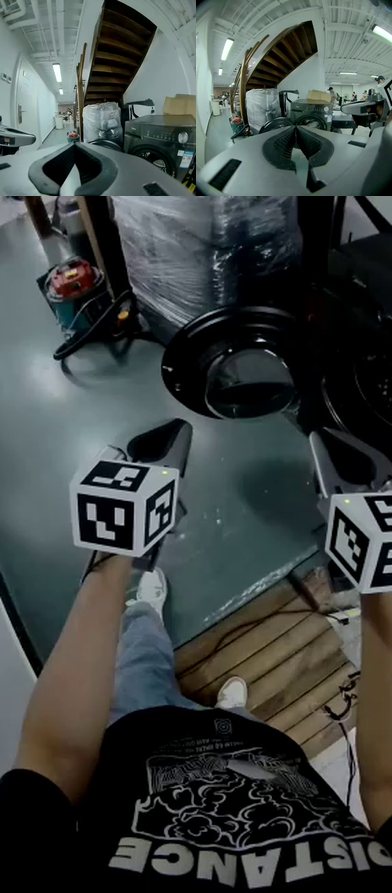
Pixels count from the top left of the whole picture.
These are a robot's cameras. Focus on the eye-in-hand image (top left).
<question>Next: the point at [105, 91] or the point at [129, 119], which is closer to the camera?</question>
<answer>point at [129, 119]</answer>
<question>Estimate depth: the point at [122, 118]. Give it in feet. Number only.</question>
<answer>5.4</answer>
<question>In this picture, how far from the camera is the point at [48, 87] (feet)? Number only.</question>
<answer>8.6</answer>
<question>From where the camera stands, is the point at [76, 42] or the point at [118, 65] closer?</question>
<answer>point at [76, 42]</answer>
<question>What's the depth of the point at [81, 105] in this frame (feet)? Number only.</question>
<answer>6.2</answer>
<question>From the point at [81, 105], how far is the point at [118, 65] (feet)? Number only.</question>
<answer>4.4</answer>
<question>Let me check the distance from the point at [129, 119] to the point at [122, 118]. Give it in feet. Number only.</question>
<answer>0.7</answer>
